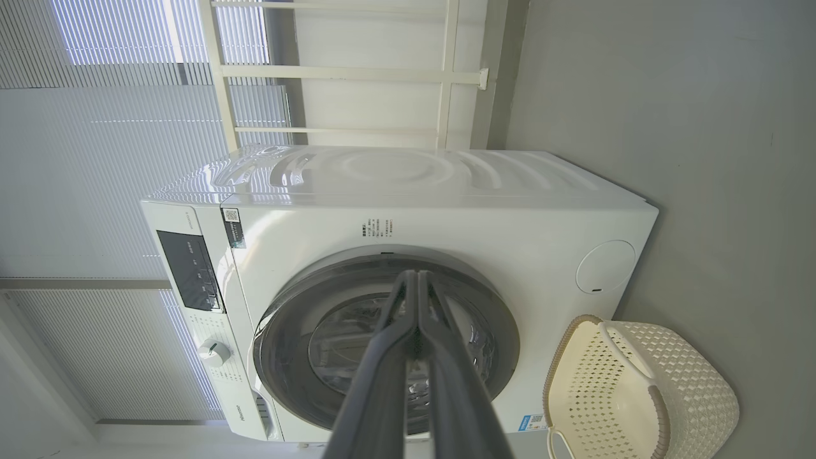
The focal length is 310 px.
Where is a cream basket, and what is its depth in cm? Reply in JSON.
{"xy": [692, 383], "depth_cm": 34.4}
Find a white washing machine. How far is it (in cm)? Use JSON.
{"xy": [484, 210], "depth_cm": 43.7}
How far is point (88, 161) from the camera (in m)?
1.123
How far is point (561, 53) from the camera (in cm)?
80.8
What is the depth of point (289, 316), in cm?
47.9
